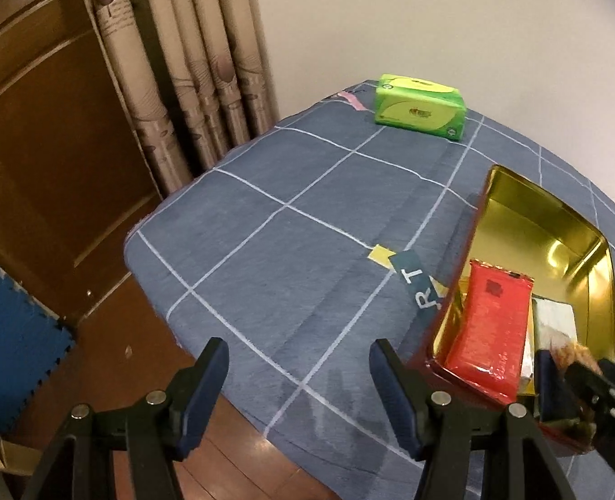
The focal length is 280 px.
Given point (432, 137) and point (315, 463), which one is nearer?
point (315, 463)

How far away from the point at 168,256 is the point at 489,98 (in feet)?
1.916

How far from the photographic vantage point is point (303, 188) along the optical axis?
0.293 metres

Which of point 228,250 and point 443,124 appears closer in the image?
point 228,250

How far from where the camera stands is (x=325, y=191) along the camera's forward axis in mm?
287

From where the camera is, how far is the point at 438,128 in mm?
342

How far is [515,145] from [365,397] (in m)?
0.462

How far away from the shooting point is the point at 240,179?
1.015 feet

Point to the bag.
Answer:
(575,353)

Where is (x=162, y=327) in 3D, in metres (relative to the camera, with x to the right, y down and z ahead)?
(-0.447, 0.235, 0.752)

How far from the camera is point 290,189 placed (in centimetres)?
29.3

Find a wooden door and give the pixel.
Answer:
[31, 158]

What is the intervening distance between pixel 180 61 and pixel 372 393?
2.405ft

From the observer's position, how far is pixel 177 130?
0.651m

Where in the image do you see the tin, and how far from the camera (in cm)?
(529, 226), 24.2 cm

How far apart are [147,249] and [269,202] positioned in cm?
13.9

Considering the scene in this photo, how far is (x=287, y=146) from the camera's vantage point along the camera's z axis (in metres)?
0.350

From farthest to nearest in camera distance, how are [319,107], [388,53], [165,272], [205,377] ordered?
[388,53] > [319,107] > [165,272] > [205,377]

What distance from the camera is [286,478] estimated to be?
19.20 inches

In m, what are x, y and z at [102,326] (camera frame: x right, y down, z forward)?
(-0.716, 0.258, 0.752)
